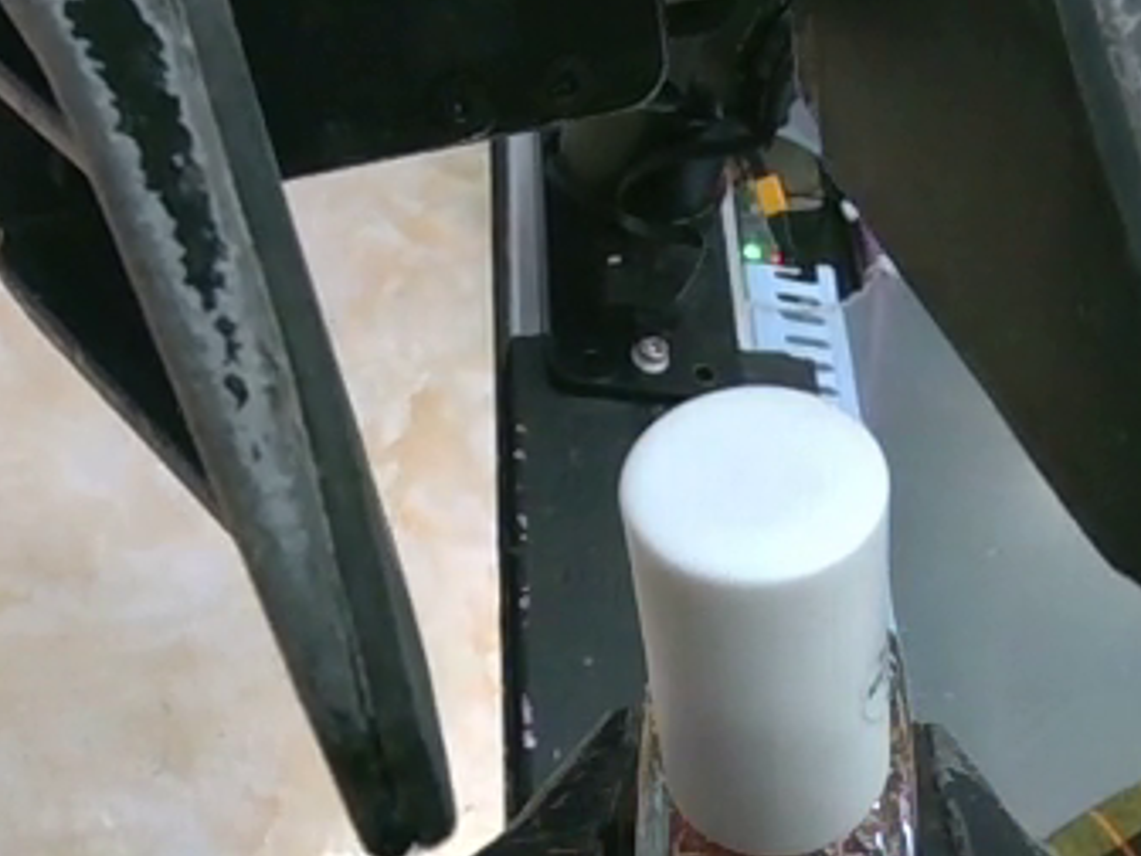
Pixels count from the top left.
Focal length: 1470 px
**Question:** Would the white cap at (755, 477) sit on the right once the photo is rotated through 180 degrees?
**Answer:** no

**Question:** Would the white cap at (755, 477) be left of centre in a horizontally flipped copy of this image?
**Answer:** yes

